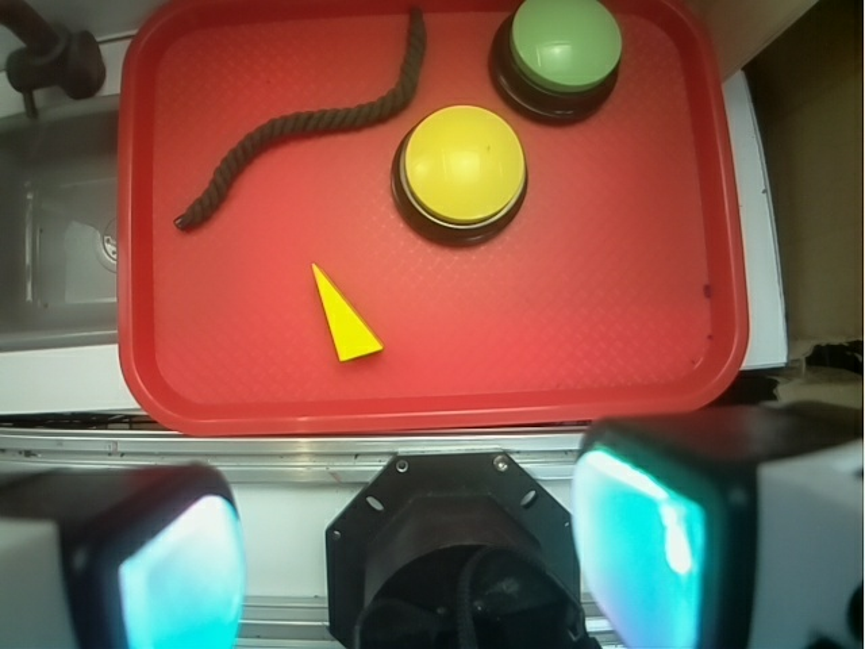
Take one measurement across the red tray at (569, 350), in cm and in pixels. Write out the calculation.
Physical size ≈ 43.5 cm
Edge pixels: (119, 218), (738, 218)
Size in the image = 738 − 119 = 619 px
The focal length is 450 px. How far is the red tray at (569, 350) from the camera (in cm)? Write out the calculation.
Distance from the camera = focal length × physical size / size in the image = 450 × 43.5 / 619 = 31.6 cm
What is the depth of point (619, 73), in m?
0.319
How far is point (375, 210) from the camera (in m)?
0.310
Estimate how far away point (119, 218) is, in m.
0.296
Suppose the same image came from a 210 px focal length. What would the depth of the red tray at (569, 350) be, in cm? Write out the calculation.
Distance from the camera = focal length × physical size / size in the image = 210 × 43.5 / 619 = 14.8 cm
